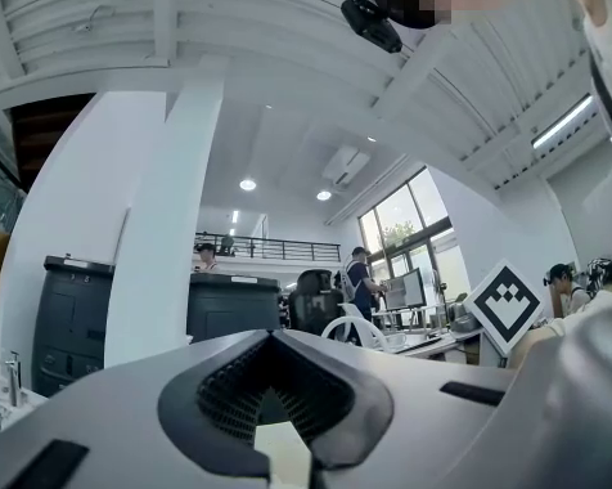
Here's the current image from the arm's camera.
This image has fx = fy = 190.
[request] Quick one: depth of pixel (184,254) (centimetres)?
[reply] 61.6
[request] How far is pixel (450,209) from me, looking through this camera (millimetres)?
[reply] 4633
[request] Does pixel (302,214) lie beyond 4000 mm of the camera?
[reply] Yes.
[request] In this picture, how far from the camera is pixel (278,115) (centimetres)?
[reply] 459.4
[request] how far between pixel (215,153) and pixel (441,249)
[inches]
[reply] 297.2
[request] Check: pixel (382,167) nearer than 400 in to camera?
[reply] Yes.
